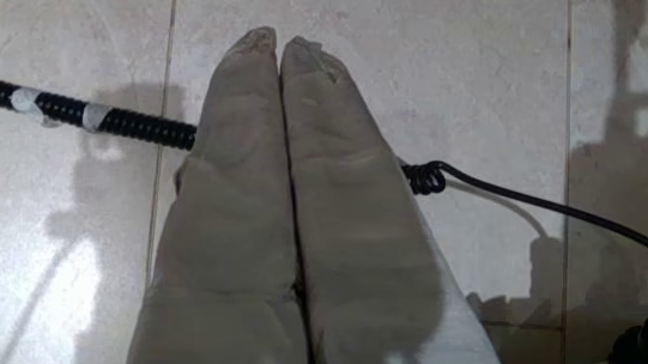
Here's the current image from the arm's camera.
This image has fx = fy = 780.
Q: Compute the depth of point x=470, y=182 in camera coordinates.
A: About 67.4cm.
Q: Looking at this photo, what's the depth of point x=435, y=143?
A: About 67.2cm.
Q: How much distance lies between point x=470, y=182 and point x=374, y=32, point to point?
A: About 14.6cm.
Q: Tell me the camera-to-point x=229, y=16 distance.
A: About 65.2cm.
